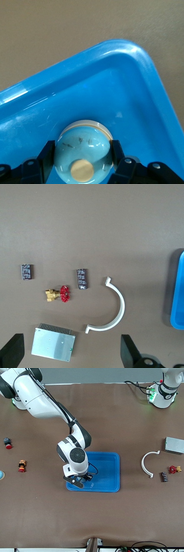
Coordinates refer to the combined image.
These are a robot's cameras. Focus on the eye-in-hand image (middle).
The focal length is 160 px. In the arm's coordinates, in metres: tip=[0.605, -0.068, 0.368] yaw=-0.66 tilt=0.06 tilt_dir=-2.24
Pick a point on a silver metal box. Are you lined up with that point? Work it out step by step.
Silver metal box: pixel (53, 342)
Going straight down, the gripper lands at: (79, 284)
Error right in the image ≈ -0.089 m
Error up in the image ≈ -0.188 m
Image right, in the arm's axes = (cos(yaw), sin(yaw)) = (cos(-0.66), sin(-0.66)) = (0.790, -0.613)
Image up, in the arm's axes = (-sin(yaw), cos(yaw)) = (0.613, 0.790)
Move = error right × image right + error up × image up = -0.089 × (0.790, -0.613) + (-0.188) × (0.613, 0.790) = (-0.186, -0.094) m
New position = tip + move = (0.605, -0.068) + (-0.186, -0.094) = (0.419, -0.162) m
Distance to move = √((-0.186)² + (-0.094)²) = 0.208 m
Lined up (within 0.02 m)? 0.208 ≥ 0.02, so no
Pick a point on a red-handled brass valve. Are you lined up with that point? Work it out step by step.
Red-handled brass valve: pixel (59, 295)
Going straight down, the gripper lands at: (79, 284)
Error right in the image ≈ -0.063 m
Error up in the image ≈ -0.033 m
Image right, in the arm's axes = (cos(yaw), sin(yaw)) = (cos(-0.66), sin(-0.66)) = (0.790, -0.613)
Image up, in the arm's axes = (-sin(yaw), cos(yaw)) = (0.613, 0.790)
Move = error right × image right + error up × image up = -0.063 × (0.790, -0.613) + (-0.033) × (0.613, 0.790) = (-0.070, 0.013) m
New position = tip + move = (0.605, -0.068) + (-0.070, 0.013) = (0.535, -0.055) m
Distance to move = √((-0.070)² + 0.013²) = 0.071 m
Lined up (within 0.02 m)? 0.071 ≥ 0.02, so no
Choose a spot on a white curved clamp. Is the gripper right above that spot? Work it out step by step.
White curved clamp: pixel (122, 305)
Going straight down, the gripper lands at: (79, 284)
Error right in the image ≈ 0.134 m
Error up in the image ≈ -0.071 m
Image right, in the arm's axes = (cos(yaw), sin(yaw)) = (cos(-0.66), sin(-0.66)) = (0.790, -0.613)
Image up, in the arm's axes = (-sin(yaw), cos(yaw)) = (0.613, 0.790)
Move = error right × image right + error up × image up = 0.134 × (0.790, -0.613) + (-0.071) × (0.613, 0.790) = (0.062, -0.138) m
New position = tip + move = (0.605, -0.068) + (0.062, -0.138) = (0.667, -0.206) m
Distance to move = √(0.062² + (-0.138)²) = 0.151 m
Lined up (within 0.02 m)? 0.151 ≥ 0.02, so no
